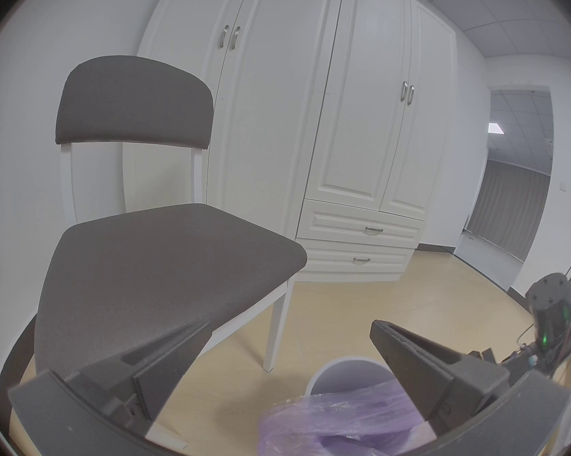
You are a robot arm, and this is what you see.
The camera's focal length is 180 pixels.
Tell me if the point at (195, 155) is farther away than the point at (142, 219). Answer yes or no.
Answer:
yes
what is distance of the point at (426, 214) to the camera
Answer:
34.2 in
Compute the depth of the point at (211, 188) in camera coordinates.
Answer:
26.4 in
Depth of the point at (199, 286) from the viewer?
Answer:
6.9 in
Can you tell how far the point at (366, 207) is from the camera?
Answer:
31.3 in
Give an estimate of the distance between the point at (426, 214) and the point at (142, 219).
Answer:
49.7 in
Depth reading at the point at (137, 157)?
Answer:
22.2 in
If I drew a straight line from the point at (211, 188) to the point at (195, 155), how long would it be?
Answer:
9.1 in
